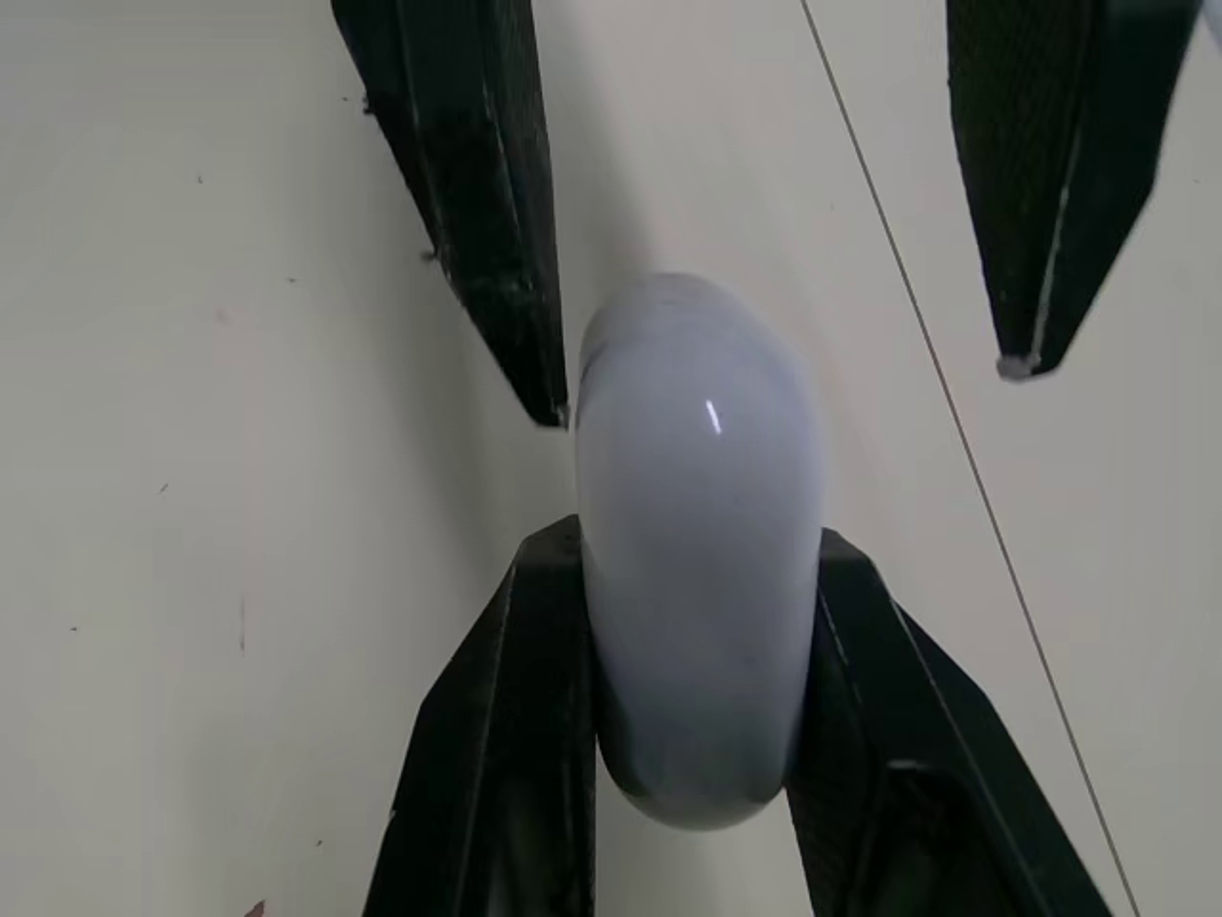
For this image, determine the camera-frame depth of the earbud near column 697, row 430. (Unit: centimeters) Around 5.9 centimeters.
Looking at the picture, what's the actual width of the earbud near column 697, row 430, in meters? Best guess: 0.020 meters.
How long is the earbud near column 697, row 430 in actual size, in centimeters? close to 5.2 centimeters
